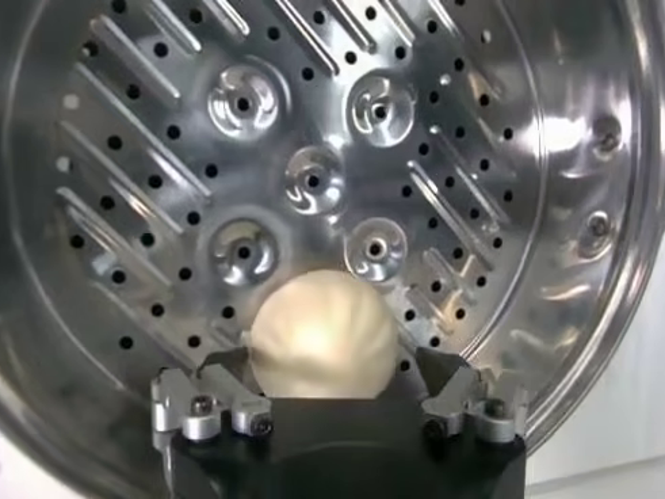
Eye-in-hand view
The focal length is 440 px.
Give me the range from the camera to the spot at pixel (537, 76). [centimetres] Format: JSON
=> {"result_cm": 25.0}
Give me the range from the camera to the spot at pixel (163, 244). [centimetres] Format: JSON
=> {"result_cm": 21.0}
What distance separates the spot at pixel (207, 178) from the camera, in centimetres? Format: JSON
=> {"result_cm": 21.2}
How far from the spot at pixel (537, 76) is the spot at pixel (247, 316), in centimetres? Format: JSON
=> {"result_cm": 20.6}
Depth to the spot at pixel (247, 316), please. [centimetres] Format: JSON
=> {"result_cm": 23.1}
